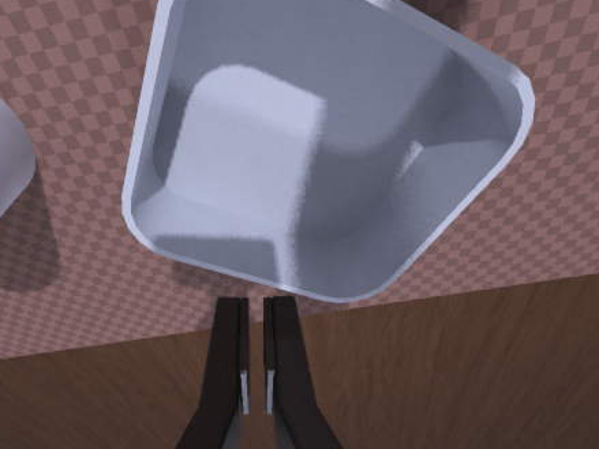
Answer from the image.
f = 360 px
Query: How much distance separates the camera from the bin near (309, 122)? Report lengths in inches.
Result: About 8.7 in
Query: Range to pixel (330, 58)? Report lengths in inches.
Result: About 8.0 in
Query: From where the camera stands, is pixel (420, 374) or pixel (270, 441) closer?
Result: Pixel (420, 374)
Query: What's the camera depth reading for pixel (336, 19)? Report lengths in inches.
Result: About 7.6 in
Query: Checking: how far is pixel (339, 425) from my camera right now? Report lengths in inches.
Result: About 91.9 in
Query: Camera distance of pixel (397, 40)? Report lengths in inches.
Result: About 8.0 in
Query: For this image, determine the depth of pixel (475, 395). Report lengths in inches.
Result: About 87.1 in
